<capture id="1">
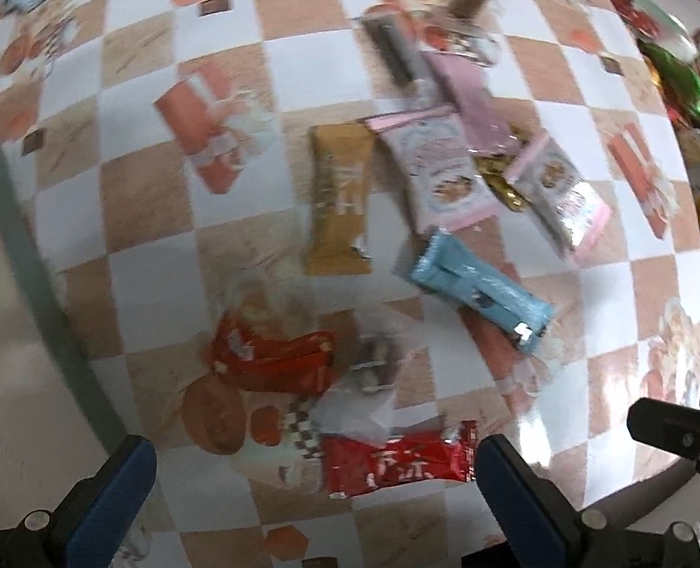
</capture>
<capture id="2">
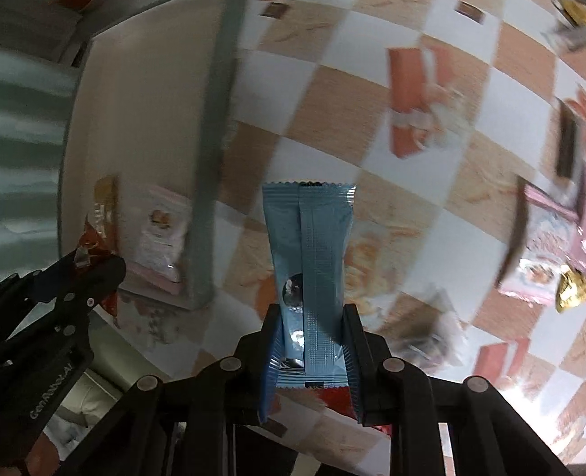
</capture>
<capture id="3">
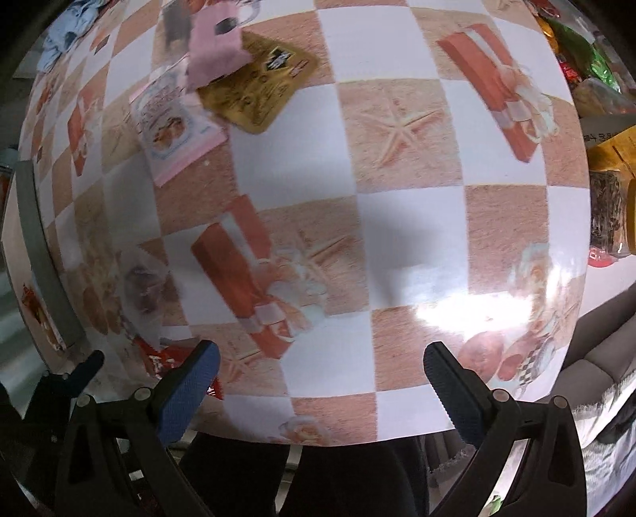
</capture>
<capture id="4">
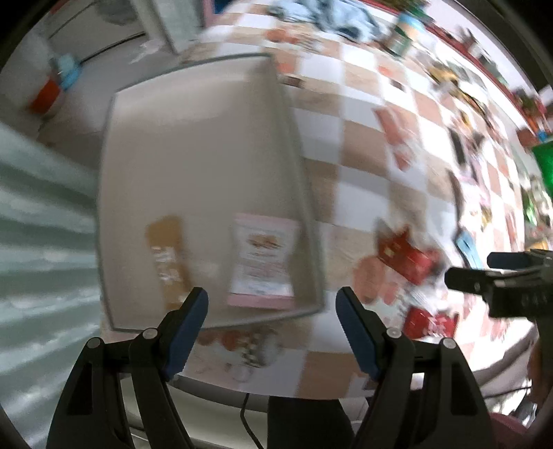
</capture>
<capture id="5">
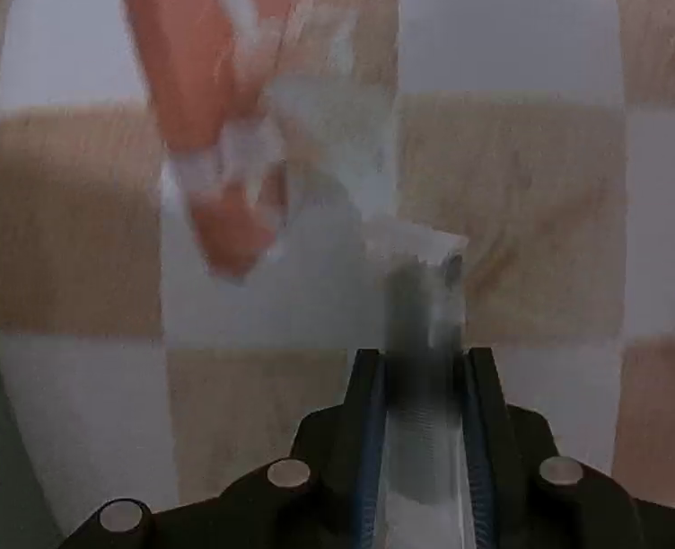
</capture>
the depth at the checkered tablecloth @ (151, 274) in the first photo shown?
The checkered tablecloth @ (151, 274) in the first photo shown sits about 22.6 centimeters away.
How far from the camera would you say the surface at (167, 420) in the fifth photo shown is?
It's about 15.3 centimeters away.
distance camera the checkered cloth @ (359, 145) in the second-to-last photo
I'd estimate 23.0 centimeters.
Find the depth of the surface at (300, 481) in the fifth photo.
Its depth is about 7.7 centimeters.
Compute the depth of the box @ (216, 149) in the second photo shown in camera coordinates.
24.7 centimeters from the camera.
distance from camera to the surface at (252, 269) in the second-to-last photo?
It's roughly 19.9 centimeters from the lens.
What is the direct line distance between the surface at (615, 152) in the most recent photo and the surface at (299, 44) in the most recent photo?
Roughly 9.3 centimeters in a straight line.
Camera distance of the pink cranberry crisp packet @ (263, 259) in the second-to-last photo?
I'd estimate 19.6 centimeters.
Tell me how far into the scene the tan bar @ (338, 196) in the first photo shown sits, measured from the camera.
The tan bar @ (338, 196) in the first photo shown sits about 23.0 centimeters away.
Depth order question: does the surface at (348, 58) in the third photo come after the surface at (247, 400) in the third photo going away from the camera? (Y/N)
N
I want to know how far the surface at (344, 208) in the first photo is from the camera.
Close to 23.0 centimeters.
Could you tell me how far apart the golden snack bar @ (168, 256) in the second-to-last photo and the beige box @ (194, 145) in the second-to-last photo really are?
It's about 12.5 centimeters.
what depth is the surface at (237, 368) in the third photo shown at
It's about 19.1 centimeters away.
